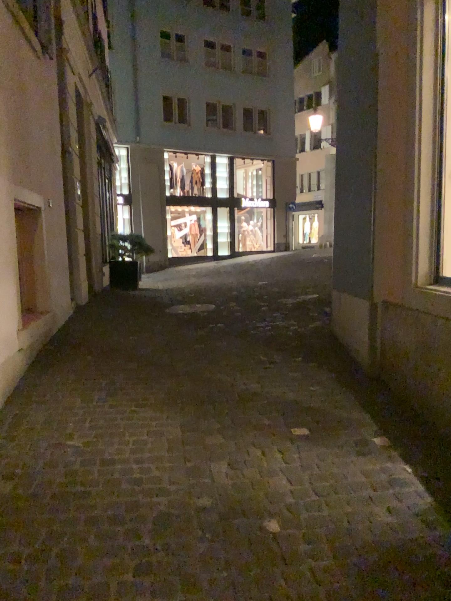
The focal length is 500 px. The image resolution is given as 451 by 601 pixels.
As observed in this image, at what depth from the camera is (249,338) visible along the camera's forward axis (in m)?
5.00

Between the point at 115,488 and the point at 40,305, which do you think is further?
the point at 40,305

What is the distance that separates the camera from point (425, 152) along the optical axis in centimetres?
325

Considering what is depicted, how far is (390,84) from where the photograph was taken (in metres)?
3.66

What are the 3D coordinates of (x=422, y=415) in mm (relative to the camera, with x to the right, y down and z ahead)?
(1253, 769, 3143)

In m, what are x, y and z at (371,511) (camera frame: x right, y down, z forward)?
(0.67, 1.00, 2.28)

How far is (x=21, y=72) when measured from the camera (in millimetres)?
4168

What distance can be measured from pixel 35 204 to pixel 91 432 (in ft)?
7.53

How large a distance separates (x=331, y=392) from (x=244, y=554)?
5.90 feet

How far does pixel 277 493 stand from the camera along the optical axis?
2.45 meters

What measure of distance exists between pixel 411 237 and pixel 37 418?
2.75 m

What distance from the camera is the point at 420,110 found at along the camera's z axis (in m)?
3.28

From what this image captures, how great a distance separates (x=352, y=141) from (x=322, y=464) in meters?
2.90

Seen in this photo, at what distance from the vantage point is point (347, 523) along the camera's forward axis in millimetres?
2211

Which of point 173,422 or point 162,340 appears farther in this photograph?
point 162,340

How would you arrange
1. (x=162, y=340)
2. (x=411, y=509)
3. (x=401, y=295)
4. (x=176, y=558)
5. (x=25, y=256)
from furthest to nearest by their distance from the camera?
(x=162, y=340) → (x=25, y=256) → (x=401, y=295) → (x=411, y=509) → (x=176, y=558)

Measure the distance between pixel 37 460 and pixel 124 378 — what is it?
1.29 meters

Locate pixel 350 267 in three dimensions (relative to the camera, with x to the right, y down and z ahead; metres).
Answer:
(1.15, -0.24, 4.55)

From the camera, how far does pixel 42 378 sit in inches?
153

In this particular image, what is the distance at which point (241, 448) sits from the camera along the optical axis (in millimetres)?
2889

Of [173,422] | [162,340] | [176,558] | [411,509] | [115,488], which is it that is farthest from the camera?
[162,340]

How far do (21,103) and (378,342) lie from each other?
137 inches
